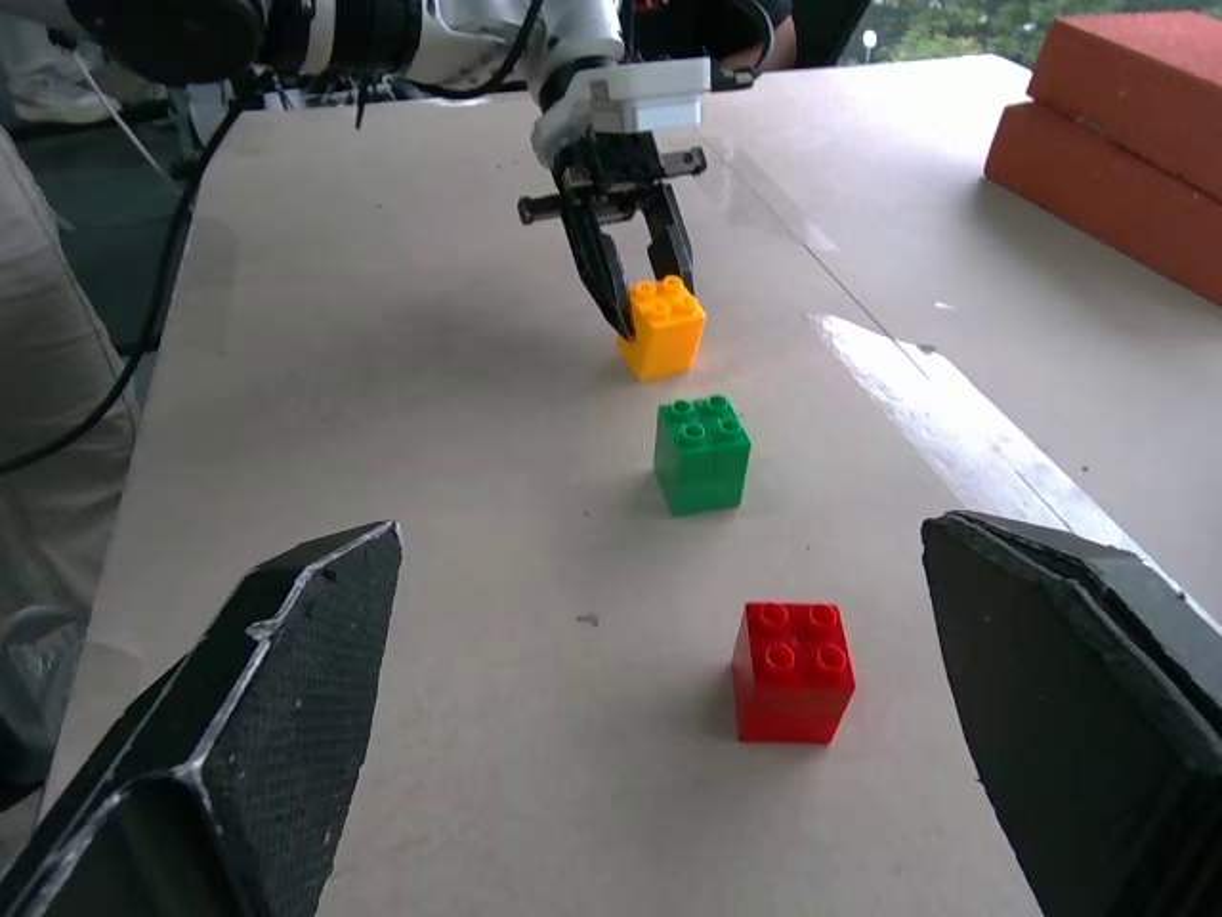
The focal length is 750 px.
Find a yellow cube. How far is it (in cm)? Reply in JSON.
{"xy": [669, 316], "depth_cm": 36.5}
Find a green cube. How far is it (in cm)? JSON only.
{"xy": [701, 447], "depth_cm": 29.7}
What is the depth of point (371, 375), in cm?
38.5
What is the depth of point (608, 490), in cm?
32.5
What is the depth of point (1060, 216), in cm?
51.2
